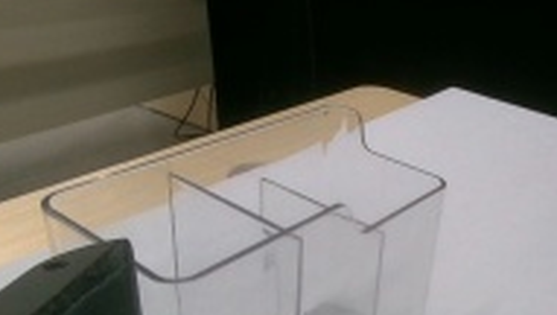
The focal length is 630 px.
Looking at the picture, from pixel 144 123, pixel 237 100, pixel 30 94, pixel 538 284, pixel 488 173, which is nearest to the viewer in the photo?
pixel 538 284

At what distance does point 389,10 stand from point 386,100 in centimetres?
73.4

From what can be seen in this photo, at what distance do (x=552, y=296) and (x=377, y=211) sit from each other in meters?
0.123

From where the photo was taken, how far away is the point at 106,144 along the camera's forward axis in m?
2.081

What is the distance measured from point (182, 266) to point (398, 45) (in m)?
1.175

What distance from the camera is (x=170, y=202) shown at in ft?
0.697

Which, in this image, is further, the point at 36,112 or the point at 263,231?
the point at 36,112

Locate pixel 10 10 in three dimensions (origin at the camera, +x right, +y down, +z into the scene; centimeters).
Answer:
(-55.8, -30.8, 148.6)

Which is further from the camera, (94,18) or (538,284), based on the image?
(94,18)

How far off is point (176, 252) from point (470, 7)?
3.612 feet

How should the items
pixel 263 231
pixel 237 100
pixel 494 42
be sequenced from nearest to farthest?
pixel 263 231
pixel 494 42
pixel 237 100

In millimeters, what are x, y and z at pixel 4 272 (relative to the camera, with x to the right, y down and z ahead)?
(-131, 57, 327)

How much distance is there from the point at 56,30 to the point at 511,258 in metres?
1.424

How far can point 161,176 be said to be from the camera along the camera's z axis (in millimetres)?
211

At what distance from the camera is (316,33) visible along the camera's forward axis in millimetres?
1475

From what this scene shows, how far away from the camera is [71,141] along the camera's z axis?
82.58 inches

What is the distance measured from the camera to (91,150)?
204.8 cm

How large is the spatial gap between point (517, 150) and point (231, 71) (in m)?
0.984

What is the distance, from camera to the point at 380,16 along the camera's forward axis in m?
1.339

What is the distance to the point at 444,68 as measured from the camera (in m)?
1.270

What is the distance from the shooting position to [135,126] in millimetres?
2211

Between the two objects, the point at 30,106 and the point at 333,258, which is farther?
the point at 30,106

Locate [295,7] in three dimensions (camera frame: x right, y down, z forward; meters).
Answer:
(0.044, -0.323, 1.417)
